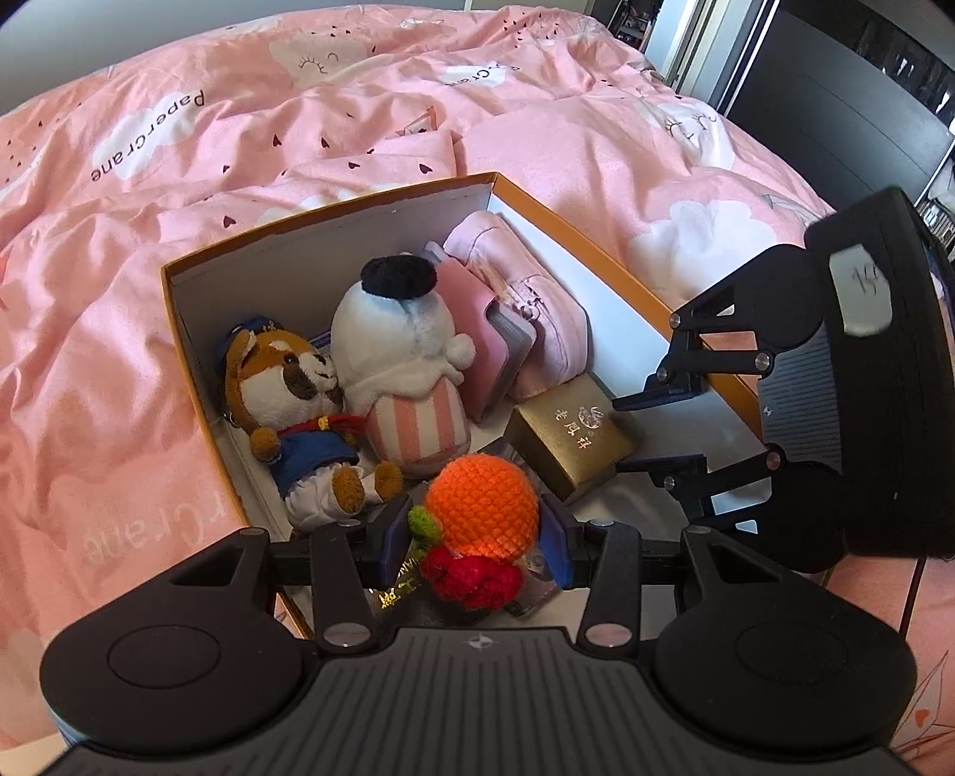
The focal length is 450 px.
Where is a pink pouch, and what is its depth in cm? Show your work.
Position in the image: (482, 240)
Edges: (483, 211), (561, 383)
Size in the image = √((561 - 483)² + (383 - 211)²) = 189 px
Real size ≈ 11.1 cm
Distance from the camera = focal length × real size / size in the image = 450 × 11.1 / 189 = 26.4 cm
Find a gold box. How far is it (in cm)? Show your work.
Position in the image: (565, 432)
Edges: (539, 395), (605, 480)
Size in the image = √((605 - 539)² + (480 - 395)²) = 108 px
Real size ≈ 5.9 cm
Distance from the camera = focal length × real size / size in the image = 450 × 5.9 / 108 = 24.6 cm
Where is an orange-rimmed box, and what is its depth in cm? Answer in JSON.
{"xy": [290, 270], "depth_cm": 21.1}
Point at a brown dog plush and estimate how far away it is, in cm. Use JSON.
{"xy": [283, 394], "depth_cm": 19.4}
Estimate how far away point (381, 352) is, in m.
0.206
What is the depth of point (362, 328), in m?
0.206
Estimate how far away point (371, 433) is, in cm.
21.8
